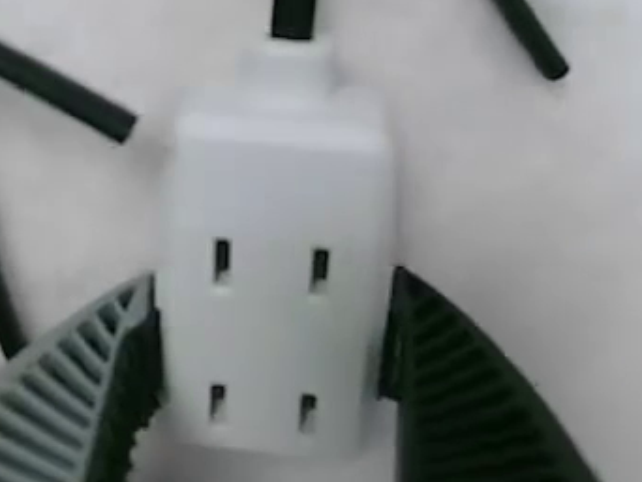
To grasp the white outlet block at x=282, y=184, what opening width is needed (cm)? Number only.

2.8

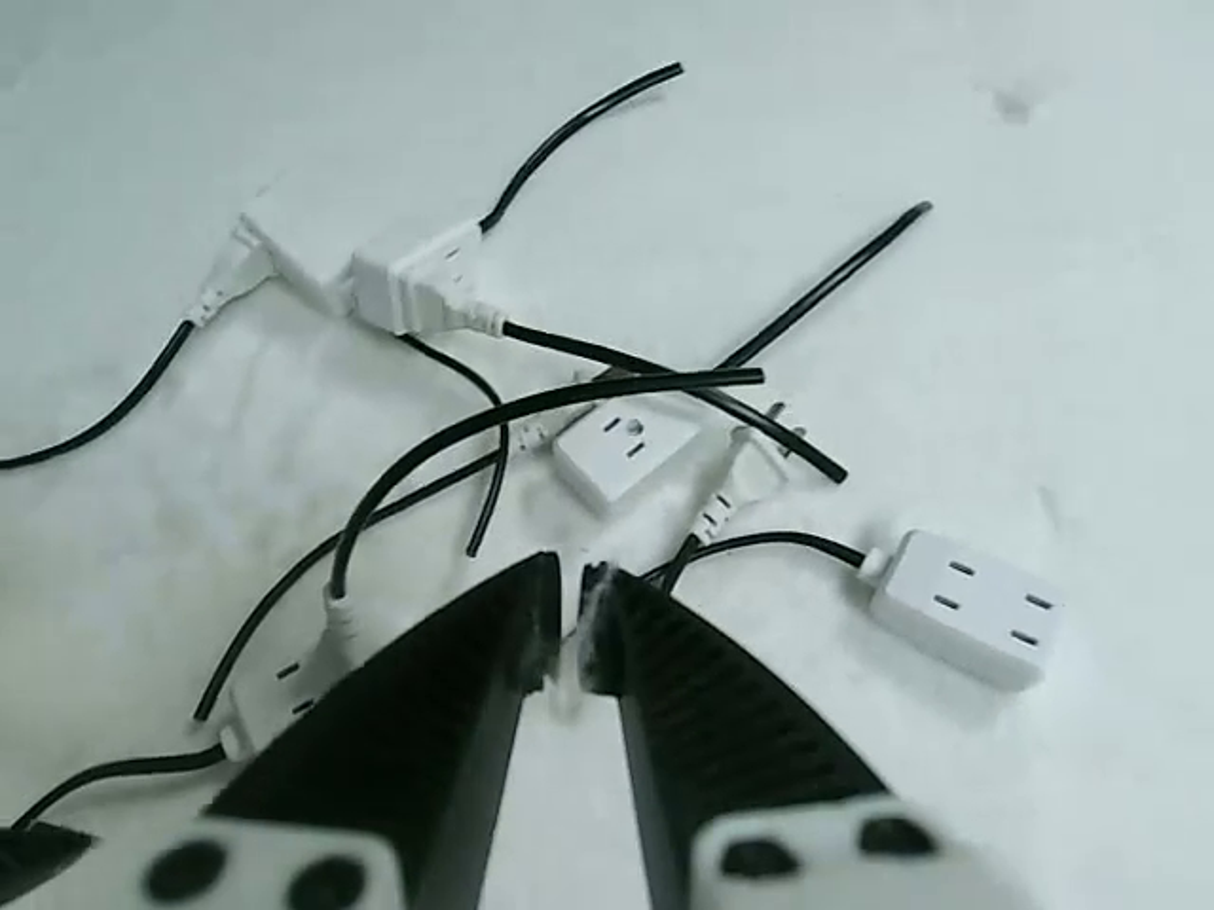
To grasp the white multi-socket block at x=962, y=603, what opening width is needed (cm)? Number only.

3.2

